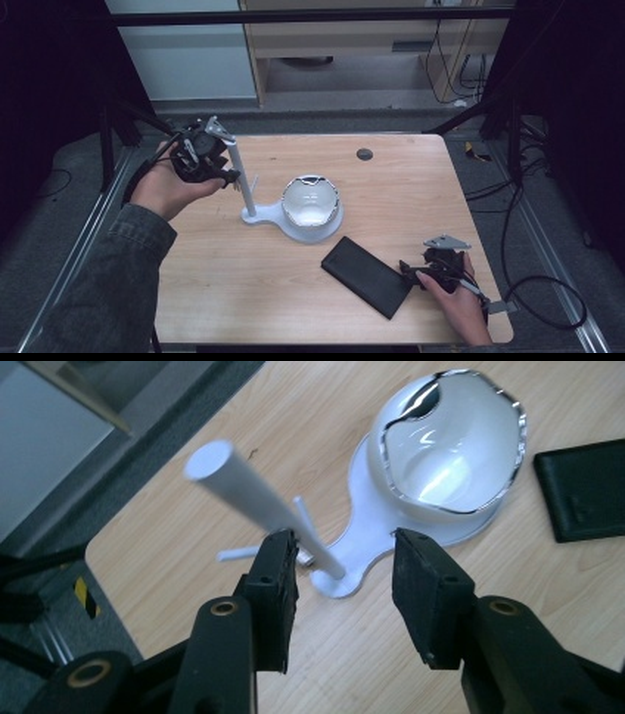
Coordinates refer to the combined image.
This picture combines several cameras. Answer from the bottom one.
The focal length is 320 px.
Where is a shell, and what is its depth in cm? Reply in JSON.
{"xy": [450, 442], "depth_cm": 34.1}
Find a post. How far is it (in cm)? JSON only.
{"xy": [243, 489], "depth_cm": 13.9}
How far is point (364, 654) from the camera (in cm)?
32.6
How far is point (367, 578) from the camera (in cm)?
34.6
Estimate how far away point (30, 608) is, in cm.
115.8
